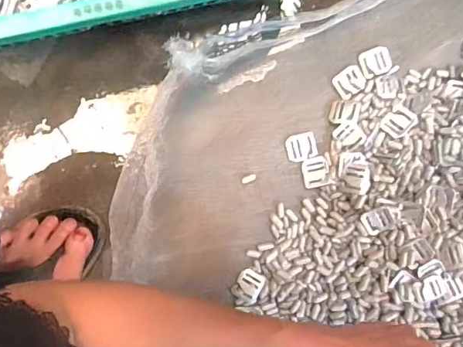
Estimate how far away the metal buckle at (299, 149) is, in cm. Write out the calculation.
Endpoints: (285, 151), (316, 143)
Real span ≈ 3.7 cm
Span in the image = √((316 - 285)² + (151 - 143)²) = 32 px
Focal length ≈ 450 px
Distance from the camera = focal length · real span / span in the image = 450 · 3.7 / 32 = 52.0 cm
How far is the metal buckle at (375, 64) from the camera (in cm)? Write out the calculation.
Endpoints: (359, 67), (390, 56)
Real span ≈ 3.9 cm
Span in the image = √((390 - 359)² + (67 - 56)²) = 33 px
Distance from the camera = focal length · real span / span in the image = 450 · 3.9 / 33 = 53.2 cm
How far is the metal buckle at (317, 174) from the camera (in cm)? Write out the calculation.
Endpoints: (315, 156), (315, 188)
Real span ≈ 3.8 cm
Span in the image = 188 - 156 = 32 px
Distance from the camera = focal length · real span / span in the image = 450 · 3.8 / 32 = 53.4 cm
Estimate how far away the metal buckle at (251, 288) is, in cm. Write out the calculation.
Endpoints: (257, 272), (241, 299)
Real span ≈ 3.6 cm
Span in the image = √((257 - 241)² + (299 - 272)²) = 31 px
Distance from the camera = focal length · real span / span in the image = 450 · 3.6 / 31 = 52.3 cm
